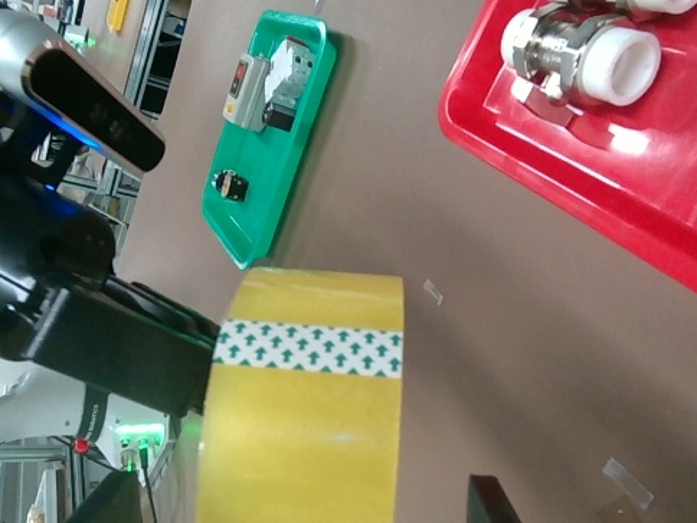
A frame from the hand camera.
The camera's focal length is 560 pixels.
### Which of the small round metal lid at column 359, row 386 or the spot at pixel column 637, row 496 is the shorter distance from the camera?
not in this picture

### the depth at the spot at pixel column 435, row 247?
48 cm

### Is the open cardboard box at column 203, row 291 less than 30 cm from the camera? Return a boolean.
no open cardboard box visible

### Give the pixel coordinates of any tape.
column 300, row 441

